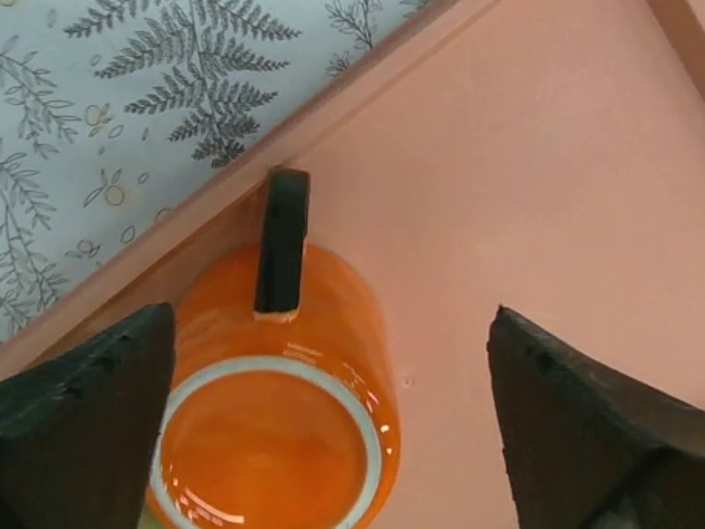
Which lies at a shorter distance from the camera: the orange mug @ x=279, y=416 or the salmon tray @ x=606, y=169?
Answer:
the orange mug
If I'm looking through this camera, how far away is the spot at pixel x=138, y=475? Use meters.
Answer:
It's roughly 0.125 m from the lens.
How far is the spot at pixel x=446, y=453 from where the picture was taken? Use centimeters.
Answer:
That's 30.0 cm.
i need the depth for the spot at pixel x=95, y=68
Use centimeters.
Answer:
Maybe 26.1 cm.
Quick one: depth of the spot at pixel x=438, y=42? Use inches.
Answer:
Estimated at 9.7 in.
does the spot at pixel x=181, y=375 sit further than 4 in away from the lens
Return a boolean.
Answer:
true
